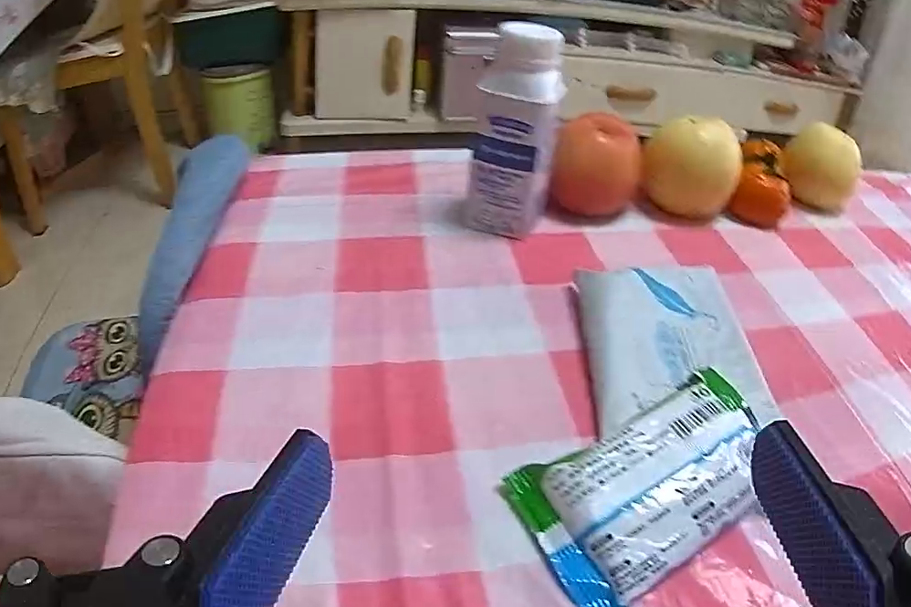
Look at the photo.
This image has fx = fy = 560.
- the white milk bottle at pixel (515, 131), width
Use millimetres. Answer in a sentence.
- In reality, the white milk bottle at pixel (515, 131) is 47 mm wide.
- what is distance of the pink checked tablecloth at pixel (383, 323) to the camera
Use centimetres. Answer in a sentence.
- The pink checked tablecloth at pixel (383, 323) appears at a camera distance of 29.0 cm.
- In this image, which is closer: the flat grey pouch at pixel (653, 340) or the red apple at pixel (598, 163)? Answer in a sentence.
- Looking at the flat grey pouch at pixel (653, 340) and the red apple at pixel (598, 163), what sits nearer the lens is the flat grey pouch.
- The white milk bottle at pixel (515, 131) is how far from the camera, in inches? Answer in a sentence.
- The white milk bottle at pixel (515, 131) lies at roughly 12.9 in from the camera.
